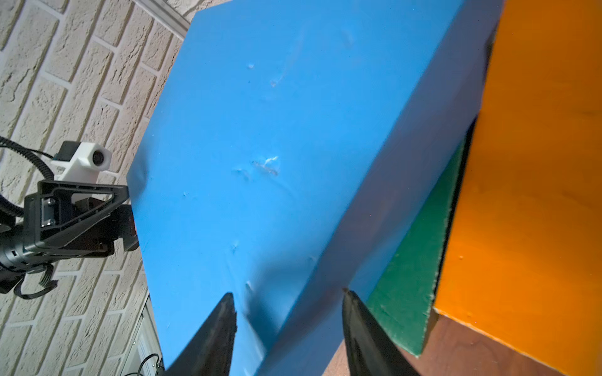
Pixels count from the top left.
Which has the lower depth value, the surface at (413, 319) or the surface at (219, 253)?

the surface at (219, 253)

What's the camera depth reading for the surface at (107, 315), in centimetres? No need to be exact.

62cm

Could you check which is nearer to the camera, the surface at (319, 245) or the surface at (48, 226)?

the surface at (319, 245)

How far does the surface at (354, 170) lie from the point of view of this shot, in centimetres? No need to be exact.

8cm

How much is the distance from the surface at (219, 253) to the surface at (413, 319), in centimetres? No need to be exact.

15cm

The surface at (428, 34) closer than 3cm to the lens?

no

